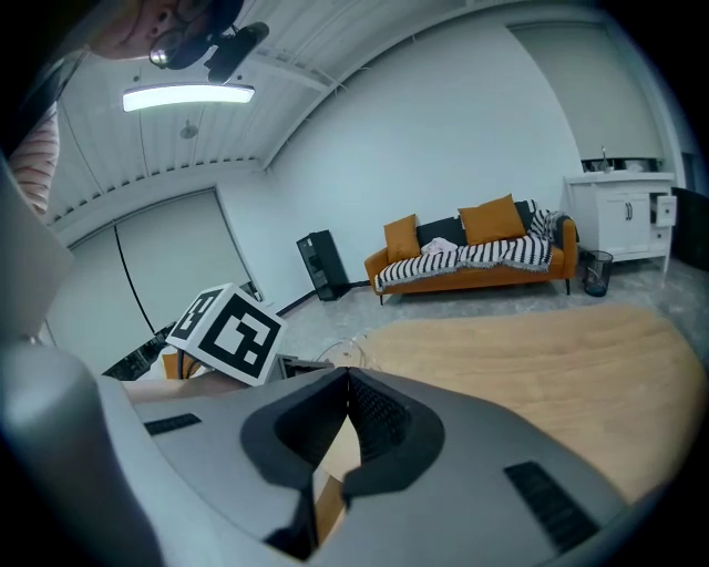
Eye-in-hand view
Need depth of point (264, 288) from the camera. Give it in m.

2.62 meters

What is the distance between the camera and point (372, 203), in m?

1.92 meters

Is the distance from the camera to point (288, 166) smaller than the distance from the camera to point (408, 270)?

no

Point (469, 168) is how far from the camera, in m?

1.19 meters

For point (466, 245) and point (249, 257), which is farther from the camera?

point (249, 257)

